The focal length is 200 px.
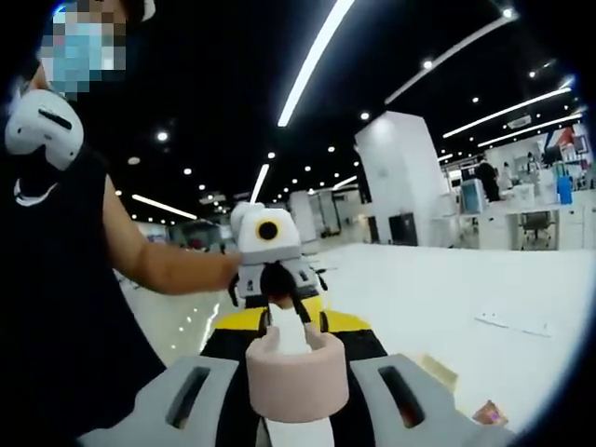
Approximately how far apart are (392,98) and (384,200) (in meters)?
1.76

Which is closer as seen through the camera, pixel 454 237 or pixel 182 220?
pixel 454 237

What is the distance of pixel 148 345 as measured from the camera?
0.20 meters

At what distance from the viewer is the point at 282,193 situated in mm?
5651

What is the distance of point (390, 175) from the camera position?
9.487 feet

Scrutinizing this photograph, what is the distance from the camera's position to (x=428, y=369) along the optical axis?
10.12 inches

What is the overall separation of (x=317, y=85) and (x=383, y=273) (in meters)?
2.43

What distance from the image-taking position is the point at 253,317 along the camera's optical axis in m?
0.09

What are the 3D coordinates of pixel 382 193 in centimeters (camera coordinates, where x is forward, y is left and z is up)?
(315.9, -151.0, 55.6)

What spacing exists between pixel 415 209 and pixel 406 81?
1951 mm

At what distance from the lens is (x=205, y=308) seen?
3.09 m

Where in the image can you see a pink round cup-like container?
(296,377)

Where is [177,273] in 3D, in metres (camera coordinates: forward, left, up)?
(0.311, 0.217, -0.089)

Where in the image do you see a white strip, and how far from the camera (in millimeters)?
[291, 333], 607 millimeters

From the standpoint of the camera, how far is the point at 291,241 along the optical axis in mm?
238

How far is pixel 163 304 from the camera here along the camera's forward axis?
10.990ft

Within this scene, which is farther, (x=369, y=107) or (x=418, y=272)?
(x=369, y=107)

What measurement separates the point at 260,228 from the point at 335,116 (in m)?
3.41

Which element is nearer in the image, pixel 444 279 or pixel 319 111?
pixel 444 279
